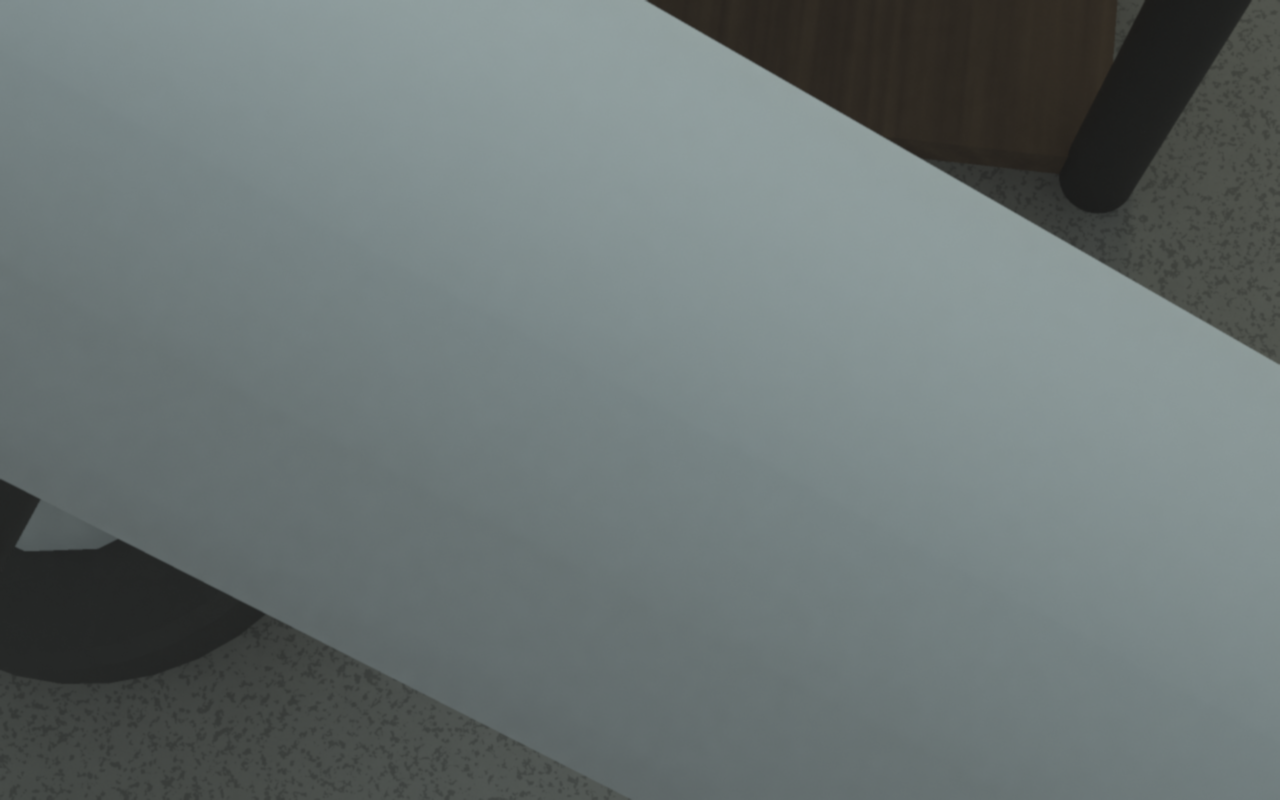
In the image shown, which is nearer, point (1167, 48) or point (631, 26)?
point (631, 26)

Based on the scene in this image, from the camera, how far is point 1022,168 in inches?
21.71

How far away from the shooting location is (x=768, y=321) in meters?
0.195

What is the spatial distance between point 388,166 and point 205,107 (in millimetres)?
17

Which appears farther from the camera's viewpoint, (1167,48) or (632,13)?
(1167,48)

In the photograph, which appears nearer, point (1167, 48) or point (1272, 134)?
point (1167, 48)

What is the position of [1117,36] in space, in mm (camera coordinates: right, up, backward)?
(133, 101, -562)

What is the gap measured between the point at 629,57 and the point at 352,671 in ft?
1.118

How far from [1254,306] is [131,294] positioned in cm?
41.3

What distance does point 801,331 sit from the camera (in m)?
0.196

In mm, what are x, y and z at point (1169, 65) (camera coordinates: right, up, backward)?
(120, 76, -457)

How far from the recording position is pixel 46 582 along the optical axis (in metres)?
0.491

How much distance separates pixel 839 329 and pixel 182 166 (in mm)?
64

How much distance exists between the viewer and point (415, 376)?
0.190 m

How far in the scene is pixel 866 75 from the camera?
547 mm

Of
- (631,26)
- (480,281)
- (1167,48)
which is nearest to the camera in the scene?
(480,281)

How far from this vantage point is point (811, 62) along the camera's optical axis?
1.798 ft

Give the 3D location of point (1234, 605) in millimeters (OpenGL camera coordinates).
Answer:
(60, -21, -202)

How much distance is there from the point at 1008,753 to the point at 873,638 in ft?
0.061

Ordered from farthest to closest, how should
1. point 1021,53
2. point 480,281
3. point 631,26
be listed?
point 1021,53
point 631,26
point 480,281

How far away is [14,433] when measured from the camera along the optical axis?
0.200 meters

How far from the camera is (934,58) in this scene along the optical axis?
548mm

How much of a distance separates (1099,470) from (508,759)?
333 millimetres
